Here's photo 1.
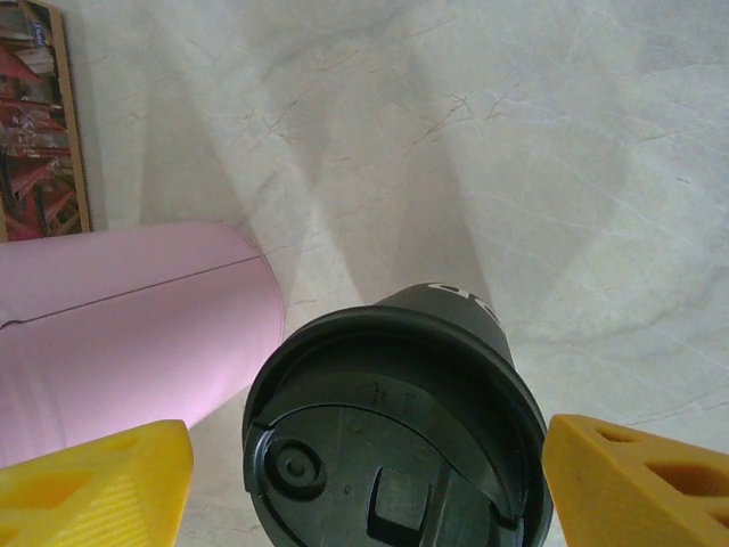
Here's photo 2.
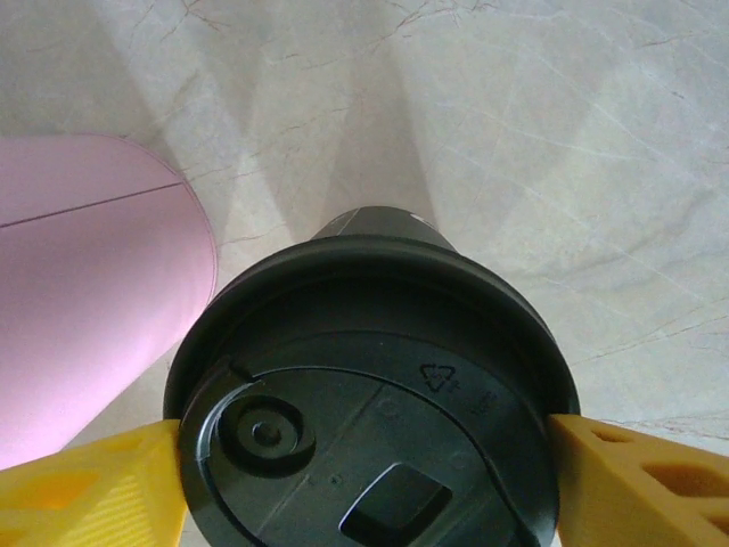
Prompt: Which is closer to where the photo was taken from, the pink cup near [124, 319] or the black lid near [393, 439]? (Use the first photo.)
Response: the black lid

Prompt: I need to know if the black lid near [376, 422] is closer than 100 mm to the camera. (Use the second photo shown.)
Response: yes

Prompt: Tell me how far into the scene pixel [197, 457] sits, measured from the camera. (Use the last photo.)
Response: around 83 mm

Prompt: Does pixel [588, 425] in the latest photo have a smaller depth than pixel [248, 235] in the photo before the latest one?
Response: yes

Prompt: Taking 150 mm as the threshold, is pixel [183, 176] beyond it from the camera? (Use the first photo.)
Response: yes

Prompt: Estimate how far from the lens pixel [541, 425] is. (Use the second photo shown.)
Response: around 78 mm

